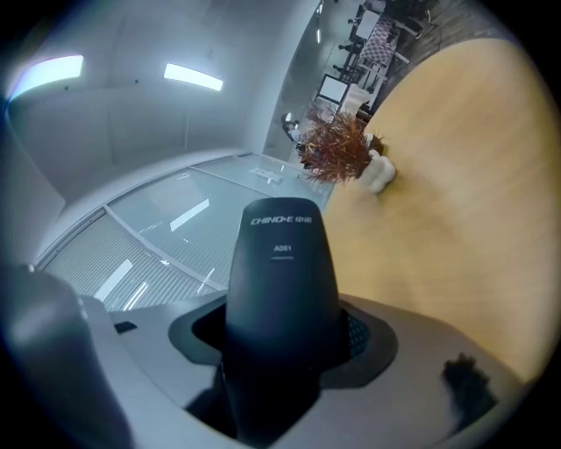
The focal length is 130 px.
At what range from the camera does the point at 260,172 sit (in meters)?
1.90

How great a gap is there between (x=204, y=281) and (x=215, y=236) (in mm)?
297

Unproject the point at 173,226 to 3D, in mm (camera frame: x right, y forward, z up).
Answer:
(-686, 692, -20)

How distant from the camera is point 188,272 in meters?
0.54

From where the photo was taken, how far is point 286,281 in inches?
3.22

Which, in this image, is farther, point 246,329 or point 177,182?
point 177,182

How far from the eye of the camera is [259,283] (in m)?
0.08

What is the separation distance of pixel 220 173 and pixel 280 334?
1.72m

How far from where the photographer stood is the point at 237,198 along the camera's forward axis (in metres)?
1.16

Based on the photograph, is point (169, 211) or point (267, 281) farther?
point (169, 211)

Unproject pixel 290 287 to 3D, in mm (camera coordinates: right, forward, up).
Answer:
(5, 81, -41)

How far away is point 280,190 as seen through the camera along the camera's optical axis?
1599mm

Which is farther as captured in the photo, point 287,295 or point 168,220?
point 168,220

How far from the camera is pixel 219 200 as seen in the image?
1.05 metres

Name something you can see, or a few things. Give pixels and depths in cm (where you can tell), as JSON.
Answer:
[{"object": "plant", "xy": [342, 154]}, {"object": "table", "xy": [464, 218]}, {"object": "handset", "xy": [283, 281], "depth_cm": 8.2}]

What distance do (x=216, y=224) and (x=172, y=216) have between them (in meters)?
0.32

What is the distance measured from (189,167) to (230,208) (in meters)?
0.96

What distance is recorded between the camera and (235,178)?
1.47 meters
